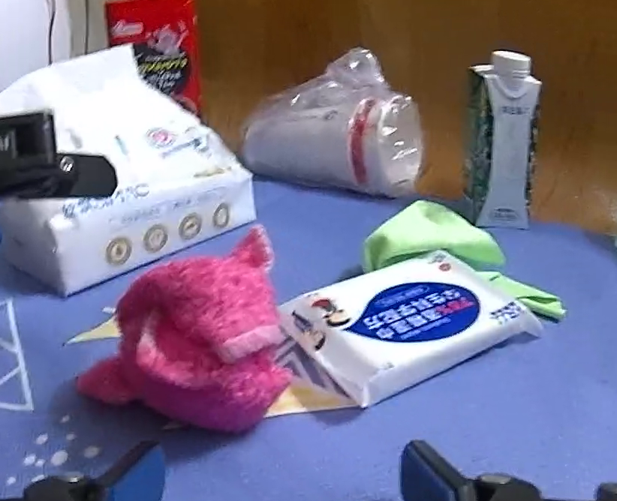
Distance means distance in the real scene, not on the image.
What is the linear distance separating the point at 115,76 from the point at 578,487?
1.251 ft

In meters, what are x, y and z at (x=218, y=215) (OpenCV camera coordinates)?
(-0.059, -0.024, 0.368)

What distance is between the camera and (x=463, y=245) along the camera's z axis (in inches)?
11.29

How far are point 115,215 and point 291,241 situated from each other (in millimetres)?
118

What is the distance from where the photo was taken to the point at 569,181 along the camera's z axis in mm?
454

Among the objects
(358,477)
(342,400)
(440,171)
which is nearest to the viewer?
(358,477)

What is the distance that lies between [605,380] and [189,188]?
0.257 m

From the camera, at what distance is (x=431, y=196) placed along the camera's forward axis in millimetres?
476

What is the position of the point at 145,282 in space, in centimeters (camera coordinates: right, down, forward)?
(-5.6, 1.0, 18.6)

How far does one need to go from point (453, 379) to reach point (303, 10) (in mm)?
470

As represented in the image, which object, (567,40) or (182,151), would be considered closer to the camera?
(182,151)

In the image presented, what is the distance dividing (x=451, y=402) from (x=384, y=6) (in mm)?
430

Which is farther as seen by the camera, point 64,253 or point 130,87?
point 130,87

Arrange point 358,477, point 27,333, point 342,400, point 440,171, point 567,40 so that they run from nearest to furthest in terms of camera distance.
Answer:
point 358,477
point 342,400
point 27,333
point 567,40
point 440,171

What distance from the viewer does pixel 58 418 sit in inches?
7.73

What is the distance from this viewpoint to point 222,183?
1.188ft

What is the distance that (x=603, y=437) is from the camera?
7.02 inches

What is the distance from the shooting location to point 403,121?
46.6 cm

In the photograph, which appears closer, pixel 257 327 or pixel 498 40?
pixel 257 327

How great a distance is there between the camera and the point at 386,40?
0.525 m

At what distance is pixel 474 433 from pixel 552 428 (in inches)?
1.24

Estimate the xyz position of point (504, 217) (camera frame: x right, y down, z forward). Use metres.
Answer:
(0.148, -0.028, 0.403)

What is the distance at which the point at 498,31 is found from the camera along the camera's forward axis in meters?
0.458
